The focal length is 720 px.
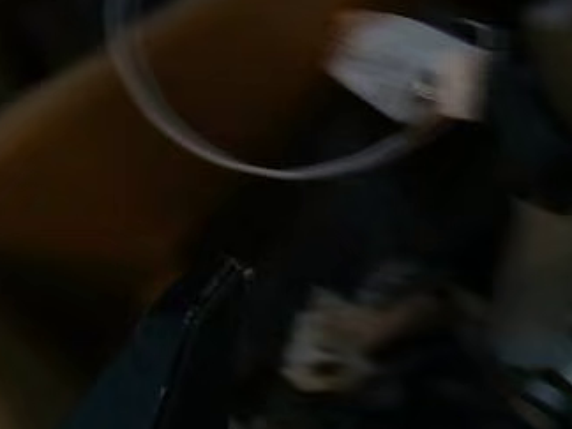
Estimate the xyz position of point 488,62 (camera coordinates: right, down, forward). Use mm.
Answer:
(93, -70, 323)

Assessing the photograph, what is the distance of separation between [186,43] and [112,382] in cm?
30.9

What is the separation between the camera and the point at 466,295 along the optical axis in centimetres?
37.0

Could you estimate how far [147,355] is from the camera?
84 millimetres

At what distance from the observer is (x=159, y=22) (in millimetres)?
358

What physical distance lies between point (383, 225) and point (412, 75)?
74mm

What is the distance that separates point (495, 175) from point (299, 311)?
112 mm

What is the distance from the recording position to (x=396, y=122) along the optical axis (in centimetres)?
36.4

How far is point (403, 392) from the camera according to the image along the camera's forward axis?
0.350 m

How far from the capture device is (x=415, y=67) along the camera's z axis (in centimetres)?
33.7

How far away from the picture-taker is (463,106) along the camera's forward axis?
30.5 centimetres

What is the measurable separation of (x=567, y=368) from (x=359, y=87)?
17.8 centimetres

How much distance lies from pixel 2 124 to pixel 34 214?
55 millimetres

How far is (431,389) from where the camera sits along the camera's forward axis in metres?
0.352

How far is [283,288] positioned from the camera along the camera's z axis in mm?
363

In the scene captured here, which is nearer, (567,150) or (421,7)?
(567,150)

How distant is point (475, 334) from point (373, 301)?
6.4 centimetres

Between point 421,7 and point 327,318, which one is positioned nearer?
point 327,318

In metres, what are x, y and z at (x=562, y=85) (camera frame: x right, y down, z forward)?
(0.129, -0.060, 0.324)

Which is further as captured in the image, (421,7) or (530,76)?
(421,7)

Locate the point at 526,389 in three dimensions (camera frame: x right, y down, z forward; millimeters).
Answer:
(119, 87, 351)
